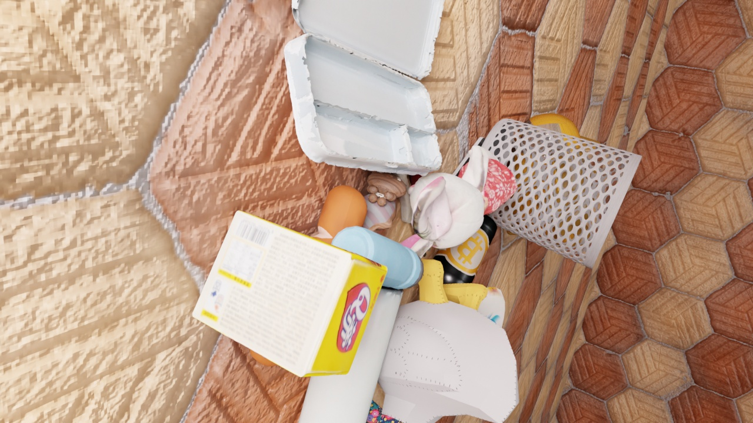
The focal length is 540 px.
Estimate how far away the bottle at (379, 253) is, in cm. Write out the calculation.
Edges: (347, 227), (416, 284)
Actual size ≈ 7.7 cm
Size in the image = sqrt((416 - 347)^2 + (284 - 227)^2) = 89 px
Depth = focal length * actual size / size in the image = 540 * 7.7 / 89 = 46.7 cm
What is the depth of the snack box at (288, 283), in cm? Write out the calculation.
Edges: (210, 270), (364, 329)
Actual size ≈ 11.7 cm
Size in the image = sqrt((364 - 210)^2 + (329 - 270)^2) = 165 px
Depth = focal length * actual size / size in the image = 540 * 11.7 / 165 = 38.3 cm
